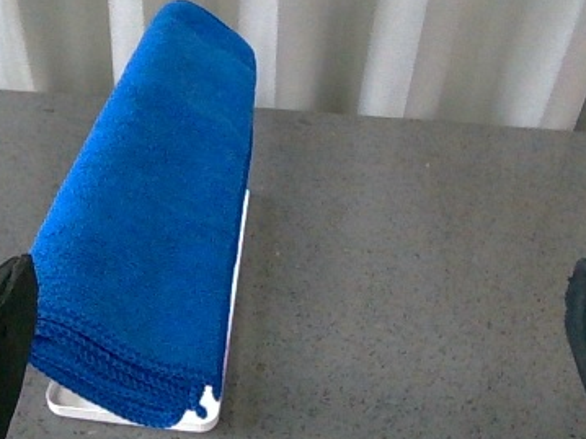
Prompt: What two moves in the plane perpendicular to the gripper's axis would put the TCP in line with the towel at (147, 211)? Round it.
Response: 5 cm to the left and 12 cm down

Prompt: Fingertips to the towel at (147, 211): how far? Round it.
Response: 23 cm

